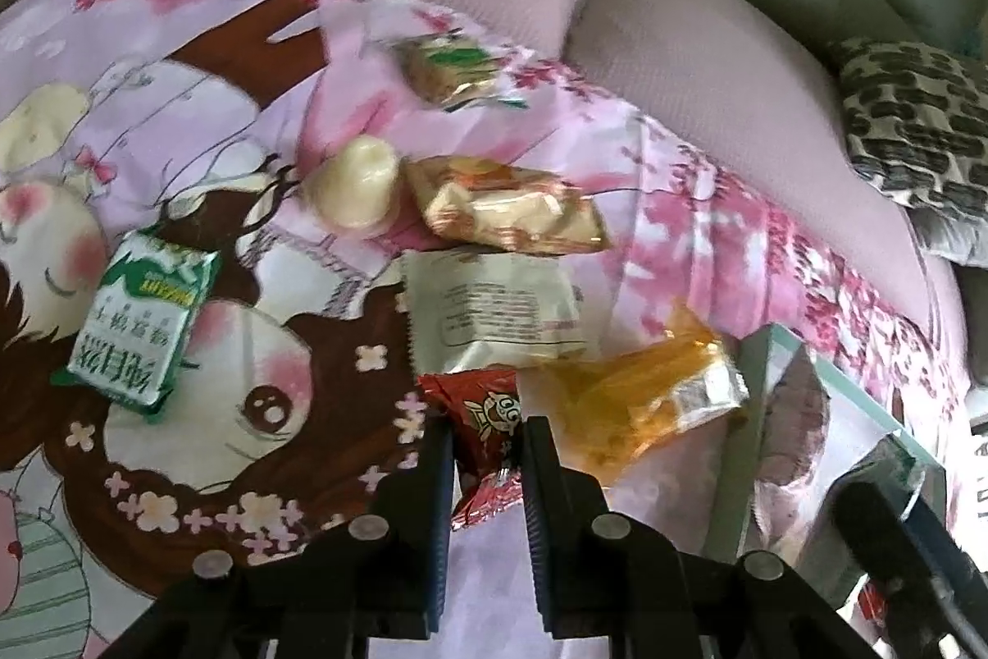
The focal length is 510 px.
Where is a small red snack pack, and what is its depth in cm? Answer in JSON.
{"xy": [483, 437], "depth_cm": 11.3}
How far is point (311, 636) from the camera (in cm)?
5.2
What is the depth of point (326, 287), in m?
0.21
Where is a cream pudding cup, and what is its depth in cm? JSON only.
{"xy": [356, 186], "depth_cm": 20.7}
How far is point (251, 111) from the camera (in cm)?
22.1
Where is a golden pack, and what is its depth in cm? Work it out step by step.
Pixel: (507, 215)
Edges: (497, 249), (511, 165)
Span in the image = √((511 − 497)² + (249 − 165)²) = 85 px
True span ≈ 4.0 cm
Distance = focal length × true span ÷ span in the image = 510 × 4.0 ÷ 85 = 24.0 cm
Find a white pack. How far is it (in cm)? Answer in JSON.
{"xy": [491, 313], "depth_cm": 21.3}
